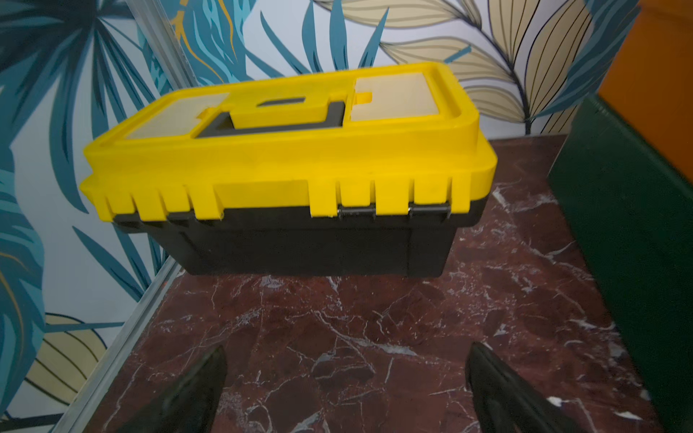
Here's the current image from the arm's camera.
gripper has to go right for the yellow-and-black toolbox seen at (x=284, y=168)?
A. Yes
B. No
B
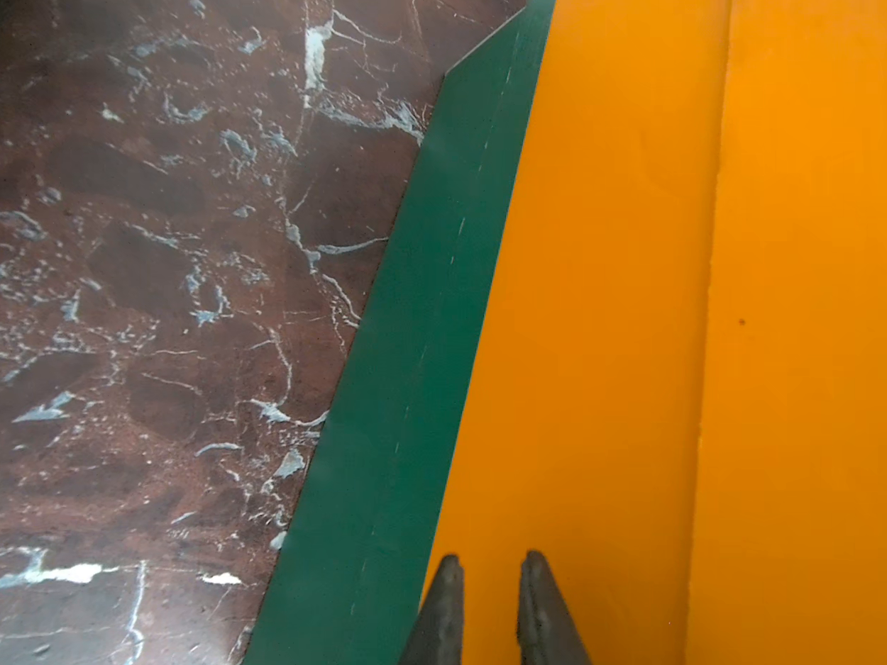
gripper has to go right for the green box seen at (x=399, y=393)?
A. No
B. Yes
A
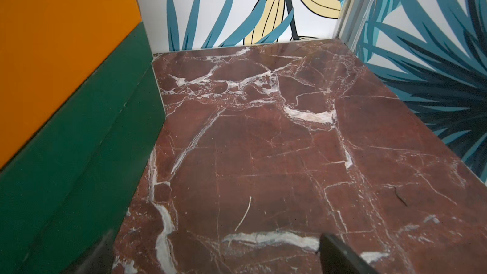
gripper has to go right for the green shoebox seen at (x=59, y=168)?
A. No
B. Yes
A
